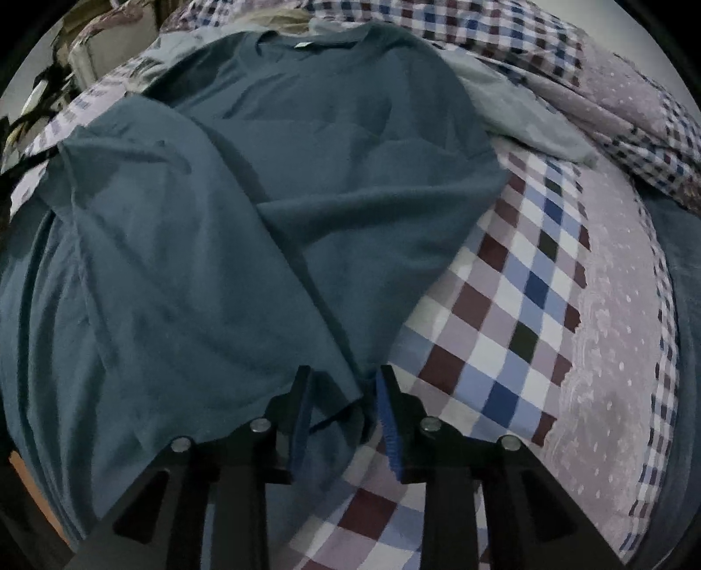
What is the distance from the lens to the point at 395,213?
0.159 metres

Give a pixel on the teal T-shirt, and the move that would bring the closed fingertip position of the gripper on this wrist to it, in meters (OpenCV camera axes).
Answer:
[246, 210], offset (-0.060, -0.092, 0.016)

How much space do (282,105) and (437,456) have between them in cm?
25.9

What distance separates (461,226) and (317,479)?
0.170 meters

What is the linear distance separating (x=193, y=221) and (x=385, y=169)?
13.4 centimetres

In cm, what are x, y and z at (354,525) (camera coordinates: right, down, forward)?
(0.4, 11.6, 10.6)

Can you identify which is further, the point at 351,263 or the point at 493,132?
the point at 493,132

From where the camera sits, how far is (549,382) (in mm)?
152

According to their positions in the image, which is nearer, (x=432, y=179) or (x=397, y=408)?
(x=397, y=408)

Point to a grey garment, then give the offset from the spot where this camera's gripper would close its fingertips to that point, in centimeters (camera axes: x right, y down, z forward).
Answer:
[525,118], offset (22.7, -27.2, 9.2)

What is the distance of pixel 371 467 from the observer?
12.3cm

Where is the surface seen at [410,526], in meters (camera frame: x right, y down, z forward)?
(0.035, 0.121, 0.107)

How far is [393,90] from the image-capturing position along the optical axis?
0.185 meters

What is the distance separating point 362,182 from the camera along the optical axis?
16.9cm

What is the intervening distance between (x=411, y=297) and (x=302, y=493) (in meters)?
0.122

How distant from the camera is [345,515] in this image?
0.357 ft

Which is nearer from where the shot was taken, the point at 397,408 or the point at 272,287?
the point at 397,408

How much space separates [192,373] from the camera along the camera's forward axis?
4.78 inches

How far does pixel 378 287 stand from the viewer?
5.84 inches
